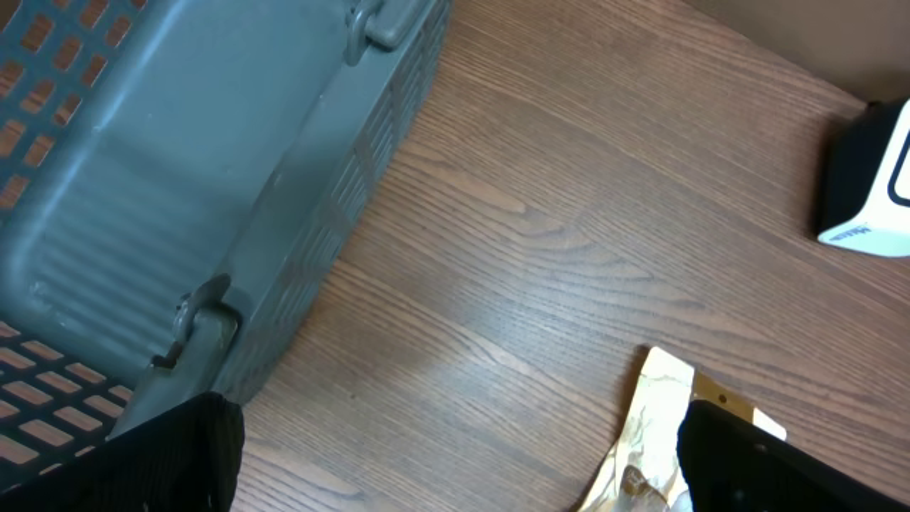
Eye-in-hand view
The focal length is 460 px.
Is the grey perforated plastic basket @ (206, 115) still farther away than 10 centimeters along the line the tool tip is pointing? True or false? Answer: true
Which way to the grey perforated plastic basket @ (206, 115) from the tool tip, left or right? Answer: left
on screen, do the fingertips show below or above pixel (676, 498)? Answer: above
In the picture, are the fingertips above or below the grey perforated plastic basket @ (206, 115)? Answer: below
